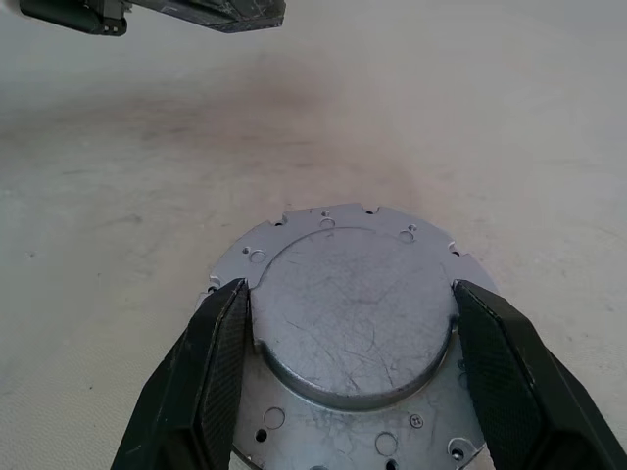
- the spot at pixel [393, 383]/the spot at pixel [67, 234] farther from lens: the spot at pixel [67, 234]
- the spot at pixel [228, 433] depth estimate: 0.078 m
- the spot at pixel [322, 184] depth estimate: 0.194 m
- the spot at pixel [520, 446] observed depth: 0.067 m
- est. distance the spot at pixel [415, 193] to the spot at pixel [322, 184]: 0.046 m
